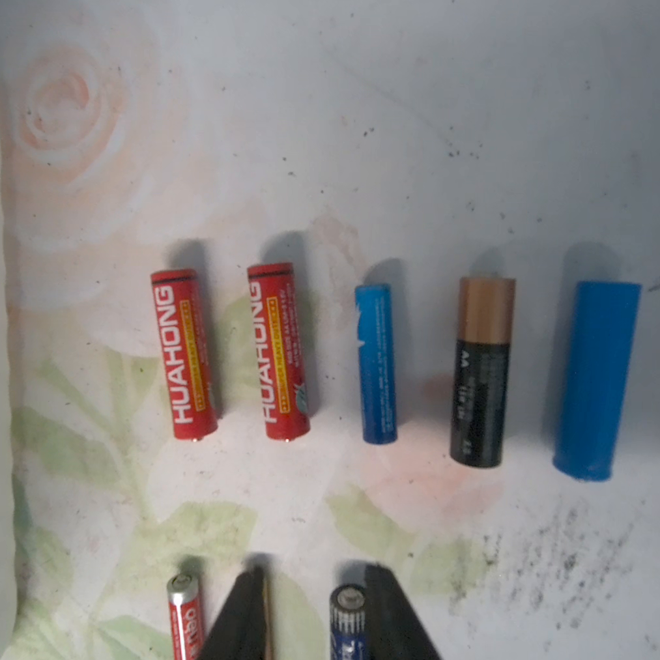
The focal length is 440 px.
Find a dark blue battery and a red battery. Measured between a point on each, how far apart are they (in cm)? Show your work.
Dark blue battery: pixel (373, 305), depth ≈ 12.1 cm
Red battery: pixel (178, 305), depth ≈ 12.7 cm
Offset across the image ≈ 5.6 cm
Depth offset = 12.7 - 12.1 = 0.6 cm
Total distance = √(offset across the image² + depth offset²) = √(5.6² + 0.6²) = 5.6 cm
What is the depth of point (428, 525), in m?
0.14
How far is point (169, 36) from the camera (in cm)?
12.9
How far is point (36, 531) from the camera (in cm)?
16.1
